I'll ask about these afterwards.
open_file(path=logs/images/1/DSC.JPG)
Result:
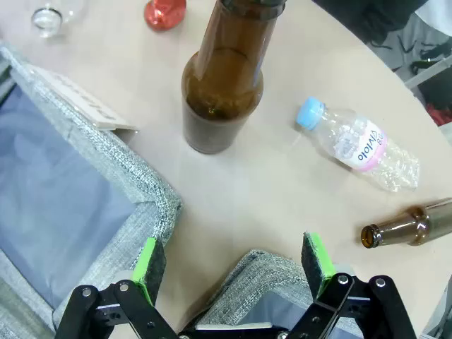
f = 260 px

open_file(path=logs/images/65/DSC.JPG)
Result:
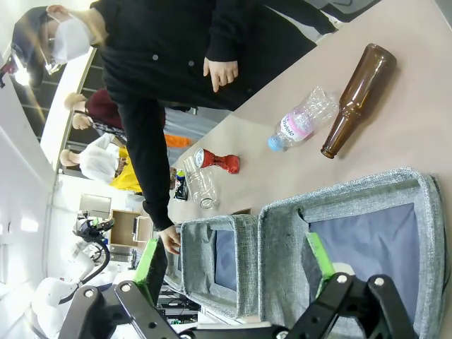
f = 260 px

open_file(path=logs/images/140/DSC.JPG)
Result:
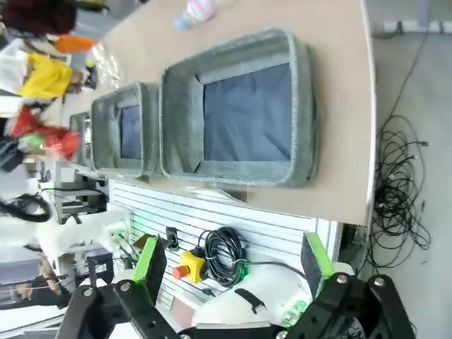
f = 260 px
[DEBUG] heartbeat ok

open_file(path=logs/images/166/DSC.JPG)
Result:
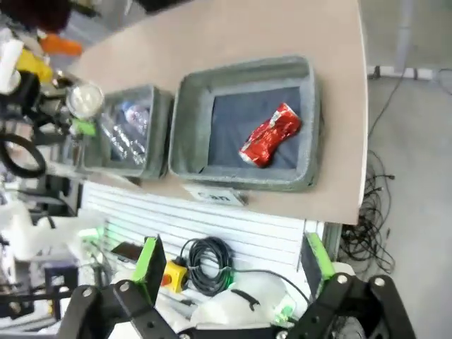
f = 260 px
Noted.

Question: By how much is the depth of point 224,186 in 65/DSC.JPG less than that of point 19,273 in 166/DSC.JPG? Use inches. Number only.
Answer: 42

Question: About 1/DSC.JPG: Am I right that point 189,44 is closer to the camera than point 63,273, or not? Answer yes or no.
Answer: No

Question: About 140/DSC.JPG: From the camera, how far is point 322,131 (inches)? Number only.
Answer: 15

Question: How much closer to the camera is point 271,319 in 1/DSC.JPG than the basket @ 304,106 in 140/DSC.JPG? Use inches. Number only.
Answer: 3

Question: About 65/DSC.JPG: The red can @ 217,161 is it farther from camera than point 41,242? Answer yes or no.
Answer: No

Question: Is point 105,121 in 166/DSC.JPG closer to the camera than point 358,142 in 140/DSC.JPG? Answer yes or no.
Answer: No

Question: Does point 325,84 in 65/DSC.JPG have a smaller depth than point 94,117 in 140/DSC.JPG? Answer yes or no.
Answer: Yes

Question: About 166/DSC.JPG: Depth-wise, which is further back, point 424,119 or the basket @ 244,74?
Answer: point 424,119

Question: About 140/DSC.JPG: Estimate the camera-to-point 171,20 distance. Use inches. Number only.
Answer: 24

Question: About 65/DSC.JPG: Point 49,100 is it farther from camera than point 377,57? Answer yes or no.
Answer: Yes

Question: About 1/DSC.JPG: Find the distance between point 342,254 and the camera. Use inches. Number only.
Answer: 11

